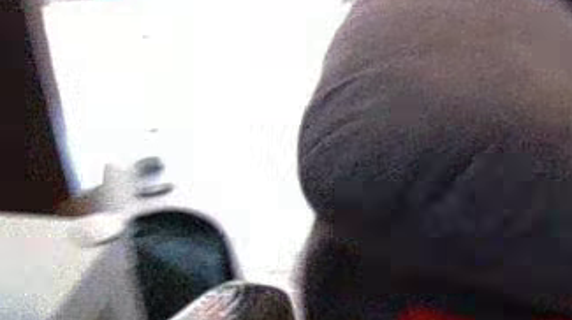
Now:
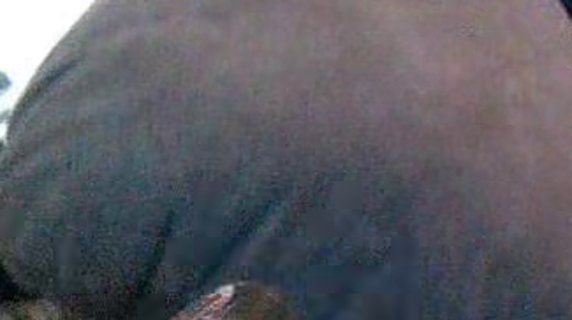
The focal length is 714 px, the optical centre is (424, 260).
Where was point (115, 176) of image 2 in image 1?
[381, 140]
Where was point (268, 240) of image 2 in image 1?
[473, 171]
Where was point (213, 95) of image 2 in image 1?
[433, 93]
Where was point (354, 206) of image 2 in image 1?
[522, 150]
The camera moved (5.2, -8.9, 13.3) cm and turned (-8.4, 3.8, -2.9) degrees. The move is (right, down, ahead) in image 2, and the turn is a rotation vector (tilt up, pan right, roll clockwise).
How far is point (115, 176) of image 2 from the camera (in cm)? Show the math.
Match in image 1: (381, 140)
Lens distortion: small
Corrected for the turn = (381, 140) rotated by (8.4, -3.8, 2.9) degrees = (340, 24)
Parallax in x = 340 - 115 = 225 px
Pixels from centre = 340 - 424 = -84 px
Depth = (focal length * move right - pixels from centre * move ahead) / parallax = (714 * 5.2 - (-84) * 13.3) / 225 = (3712.8 - (-1117.2)) / 225 = 4830 / 225 = 21.5 cm
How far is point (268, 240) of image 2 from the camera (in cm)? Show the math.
Match in image 1: (473, 171)
Lens distortion: small
Corrected for the turn = (473, 171) rotated by (8.4, -3.8, 2.9) degrees = (434, 64)
Parallax in y = 64 - 240 = -176 px
Pixels from centre = 64 - 260 = -196 px
Depth = (focal length * move down - pixels from centre * move ahead) / parallax = (714 * (-8.9) - (-196) * 13.3) / (-176) = (-6354.6 - (-2606.8)) / (-176) = -3747.8 / (-176) = 21.3 cm
